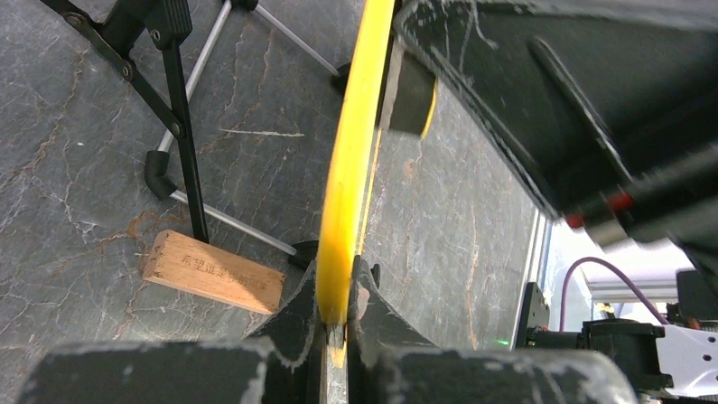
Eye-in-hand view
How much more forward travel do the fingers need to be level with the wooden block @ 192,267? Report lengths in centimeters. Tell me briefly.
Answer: 2.6 centimeters in the pointing direction.
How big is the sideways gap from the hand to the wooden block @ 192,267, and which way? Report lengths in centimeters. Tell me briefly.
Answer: Approximately 7.3 centimeters to the left.
